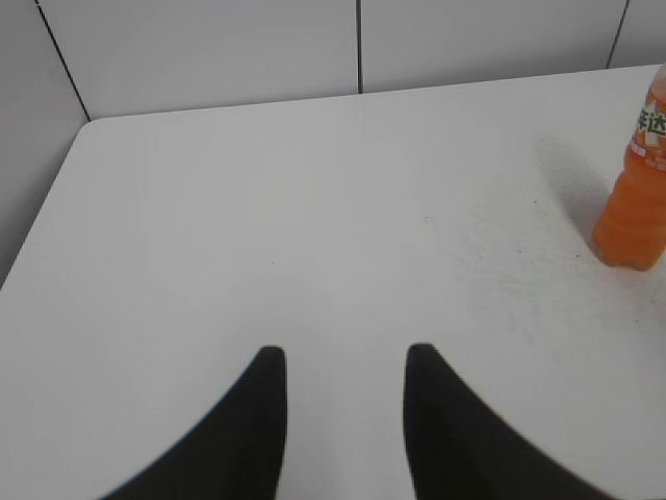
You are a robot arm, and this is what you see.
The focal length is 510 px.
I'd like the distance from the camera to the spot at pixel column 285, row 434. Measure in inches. 4.6 inches, roughly.
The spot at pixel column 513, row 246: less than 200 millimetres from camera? nope
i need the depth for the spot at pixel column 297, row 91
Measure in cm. About 74.1 centimetres from the camera.
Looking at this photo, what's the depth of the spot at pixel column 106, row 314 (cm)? About 47.1 centimetres.
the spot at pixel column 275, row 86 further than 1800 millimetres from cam nope
